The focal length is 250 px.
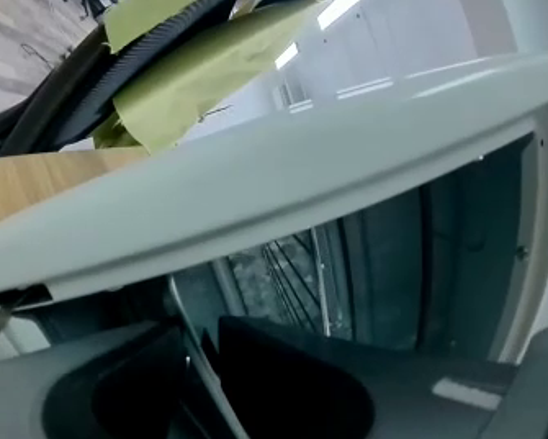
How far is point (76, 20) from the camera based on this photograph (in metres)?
1.635

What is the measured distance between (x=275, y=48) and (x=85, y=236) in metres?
0.538

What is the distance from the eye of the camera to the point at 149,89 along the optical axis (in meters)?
0.237

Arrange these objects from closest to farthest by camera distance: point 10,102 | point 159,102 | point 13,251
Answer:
point 13,251, point 159,102, point 10,102

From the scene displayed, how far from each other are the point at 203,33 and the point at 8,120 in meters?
0.318

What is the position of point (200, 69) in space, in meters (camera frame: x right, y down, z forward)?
(-0.080, -0.182, 0.259)

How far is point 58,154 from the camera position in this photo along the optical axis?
142 mm

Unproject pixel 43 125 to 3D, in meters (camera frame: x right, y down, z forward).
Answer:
(-0.189, -0.080, 0.140)

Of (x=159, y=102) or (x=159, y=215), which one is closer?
(x=159, y=215)

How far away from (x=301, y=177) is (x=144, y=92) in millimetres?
275

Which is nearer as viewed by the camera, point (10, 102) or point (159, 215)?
point (159, 215)

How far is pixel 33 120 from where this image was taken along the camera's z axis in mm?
137

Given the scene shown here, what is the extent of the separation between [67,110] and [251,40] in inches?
9.10

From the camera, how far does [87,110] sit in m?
0.171

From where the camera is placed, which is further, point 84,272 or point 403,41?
point 403,41

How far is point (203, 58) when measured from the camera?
250mm

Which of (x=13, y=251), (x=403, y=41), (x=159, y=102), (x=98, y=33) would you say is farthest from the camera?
(x=403, y=41)

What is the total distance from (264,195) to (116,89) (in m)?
0.245

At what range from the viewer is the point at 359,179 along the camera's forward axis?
2.16 inches

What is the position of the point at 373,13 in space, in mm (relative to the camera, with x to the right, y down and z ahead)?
(1379, -2418, 2518)

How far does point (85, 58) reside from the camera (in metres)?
0.122

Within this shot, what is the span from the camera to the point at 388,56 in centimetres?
275.9

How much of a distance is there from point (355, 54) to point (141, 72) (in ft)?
12.901
